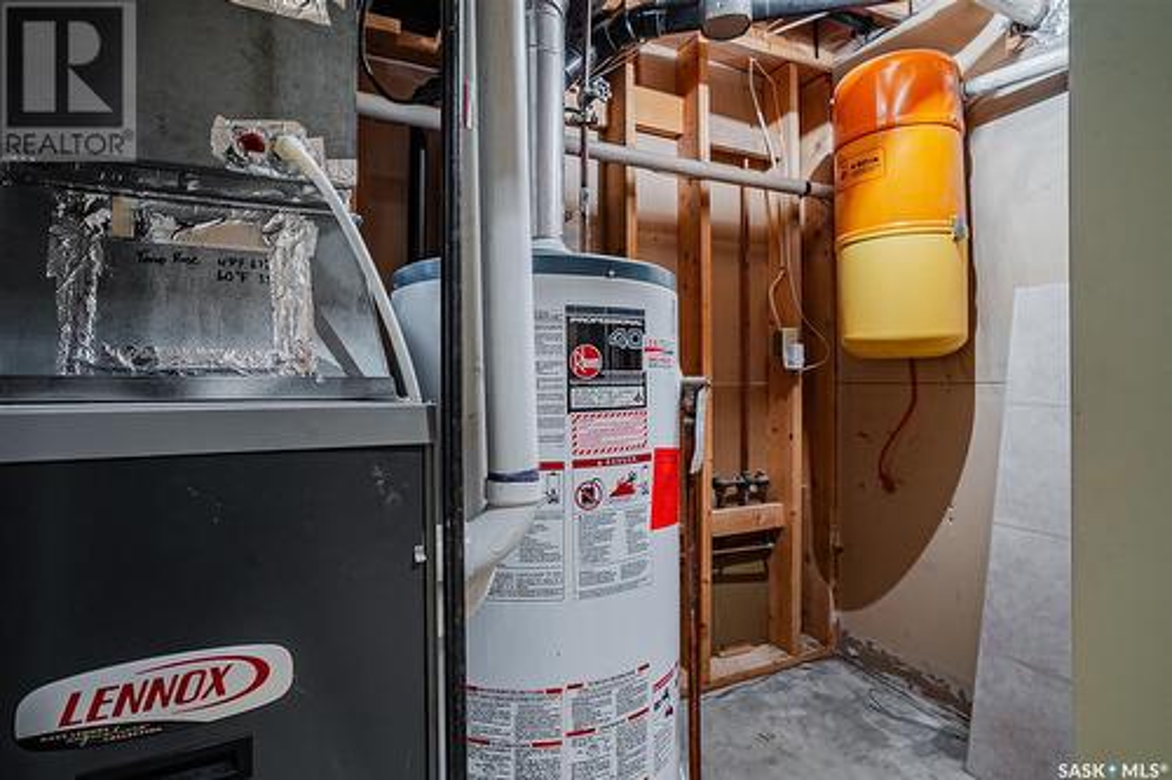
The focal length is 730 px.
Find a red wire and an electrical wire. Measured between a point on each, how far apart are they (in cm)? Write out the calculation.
Red wire: at (898, 432), depth ≈ 191.1 cm
Electrical wire: at (784, 251), depth ≈ 202.9 cm
Difference across the image ≈ 56.4 cm
Depth difference = 202.9 − 191.1 = 11.8 cm
Total distance = √(difference across the image² + depth difference²) = √(56.4² + 11.8²) = 57.6 cm
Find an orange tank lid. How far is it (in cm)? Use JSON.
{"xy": [898, 94], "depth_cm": 162.3}
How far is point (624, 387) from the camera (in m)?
1.02
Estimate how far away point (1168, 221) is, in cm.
64.4
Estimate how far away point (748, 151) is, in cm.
202.8
